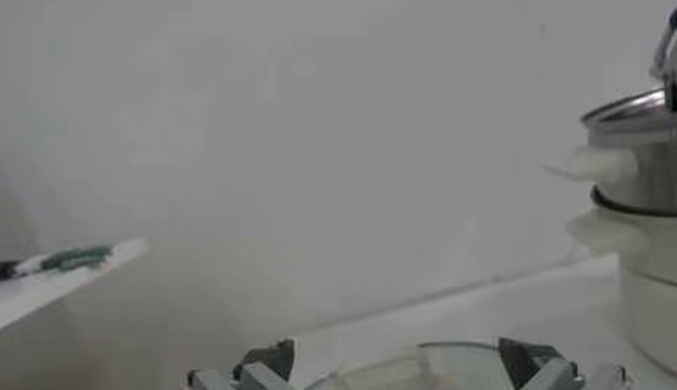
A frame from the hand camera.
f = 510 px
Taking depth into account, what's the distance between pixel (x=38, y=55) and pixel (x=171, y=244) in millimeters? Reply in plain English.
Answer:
Around 314 mm, point to point.
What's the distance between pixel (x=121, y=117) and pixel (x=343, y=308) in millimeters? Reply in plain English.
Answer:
My estimate is 416 mm.
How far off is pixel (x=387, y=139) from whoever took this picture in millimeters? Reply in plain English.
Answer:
It's about 707 mm away.
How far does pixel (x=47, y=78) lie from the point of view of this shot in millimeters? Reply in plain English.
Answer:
Pixel (x=47, y=78) sits about 743 mm away.
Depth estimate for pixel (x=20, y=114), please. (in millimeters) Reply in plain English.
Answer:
It's about 755 mm away.
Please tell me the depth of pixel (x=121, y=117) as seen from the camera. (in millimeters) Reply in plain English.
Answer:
I'd say 741 mm.
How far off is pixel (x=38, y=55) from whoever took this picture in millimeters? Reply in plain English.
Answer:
The depth is 738 mm.
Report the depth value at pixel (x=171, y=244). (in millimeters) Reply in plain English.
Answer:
764 mm or so.
